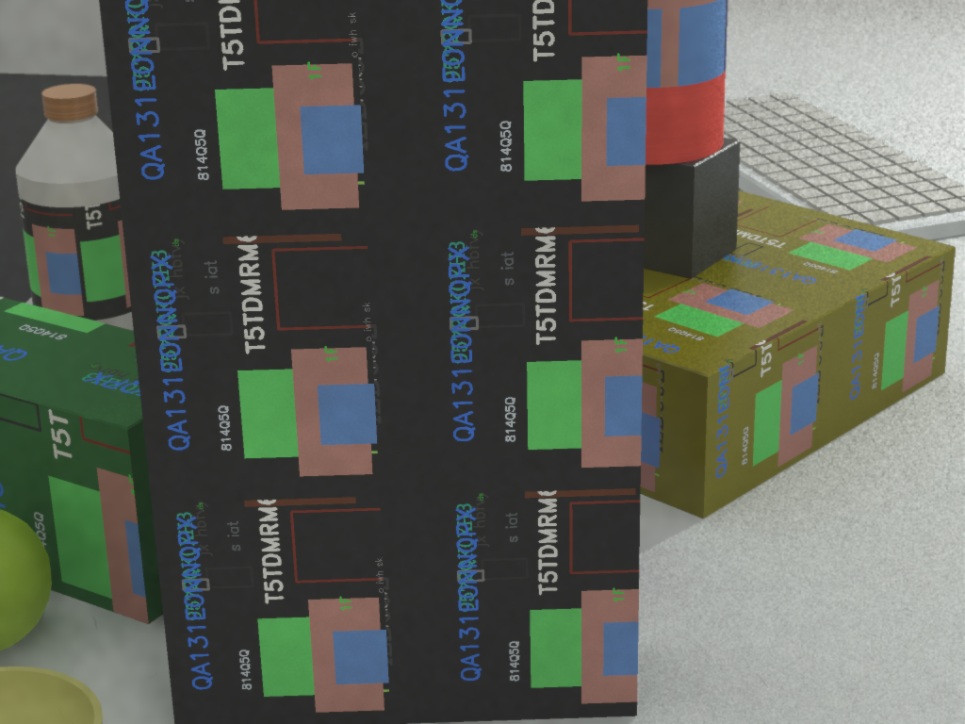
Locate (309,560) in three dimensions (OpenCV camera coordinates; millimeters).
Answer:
(-66, 76, 728)

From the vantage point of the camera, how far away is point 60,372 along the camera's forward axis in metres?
0.84

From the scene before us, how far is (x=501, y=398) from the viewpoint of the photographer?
70.2 centimetres

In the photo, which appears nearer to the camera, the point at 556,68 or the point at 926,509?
the point at 556,68

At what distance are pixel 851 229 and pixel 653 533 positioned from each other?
0.809ft

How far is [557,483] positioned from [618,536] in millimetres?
33

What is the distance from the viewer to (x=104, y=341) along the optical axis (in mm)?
876

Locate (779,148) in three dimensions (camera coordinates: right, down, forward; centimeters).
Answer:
(21.4, -15.4, 137.1)

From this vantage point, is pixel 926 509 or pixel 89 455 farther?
pixel 926 509

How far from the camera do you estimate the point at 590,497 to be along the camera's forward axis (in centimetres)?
72.0

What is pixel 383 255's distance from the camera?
0.68 metres

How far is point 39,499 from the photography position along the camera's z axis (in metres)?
0.84

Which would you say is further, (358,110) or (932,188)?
(932,188)

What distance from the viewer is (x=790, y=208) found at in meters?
1.08

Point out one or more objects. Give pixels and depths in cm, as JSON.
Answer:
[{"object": "bottle", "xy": [74, 211], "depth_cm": 108.0}]

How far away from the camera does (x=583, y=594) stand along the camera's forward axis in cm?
73.8

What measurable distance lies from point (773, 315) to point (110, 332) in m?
0.32

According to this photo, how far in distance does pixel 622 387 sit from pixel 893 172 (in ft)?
2.19
